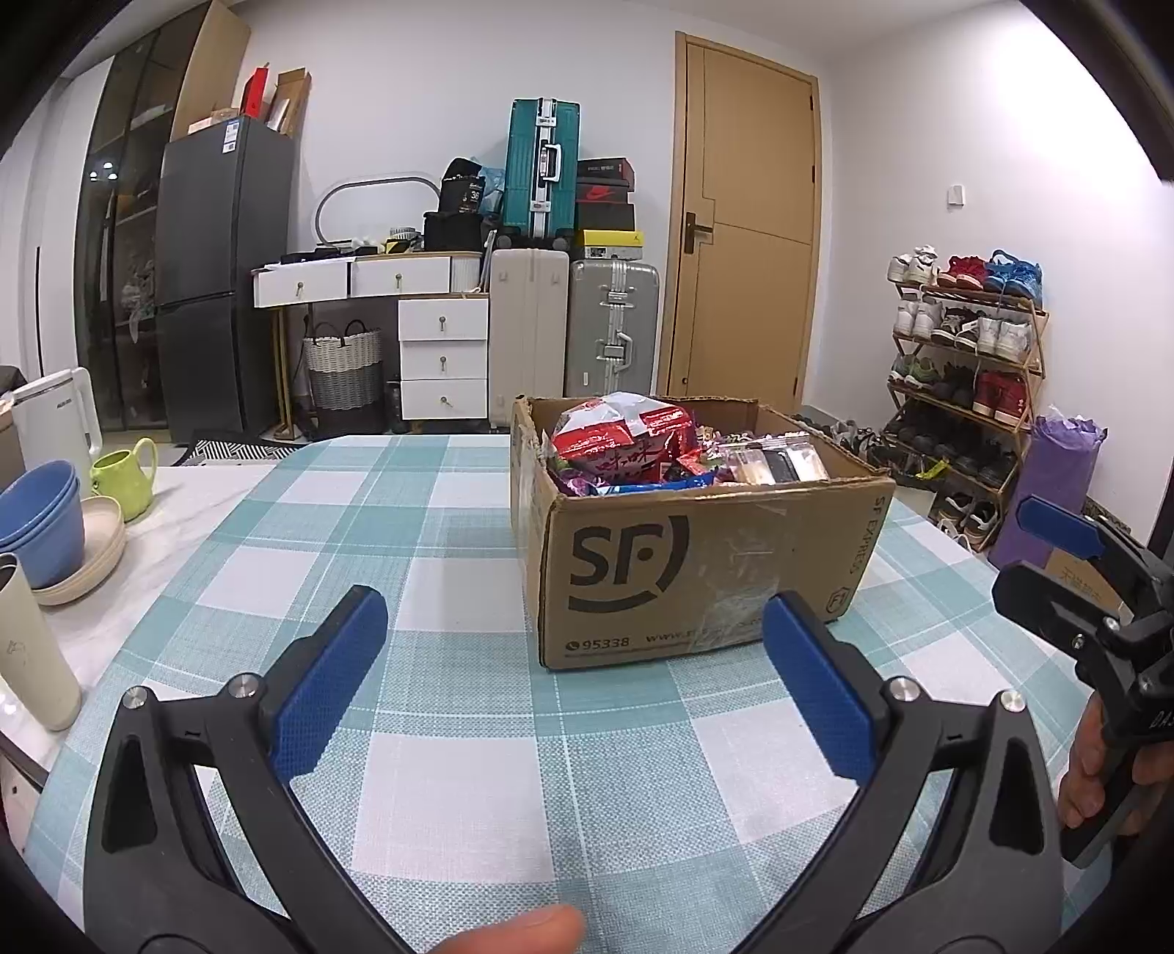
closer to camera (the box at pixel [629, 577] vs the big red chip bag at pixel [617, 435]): the box
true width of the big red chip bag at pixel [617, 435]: 64 millimetres
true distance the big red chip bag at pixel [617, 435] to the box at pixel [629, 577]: 104 millimetres
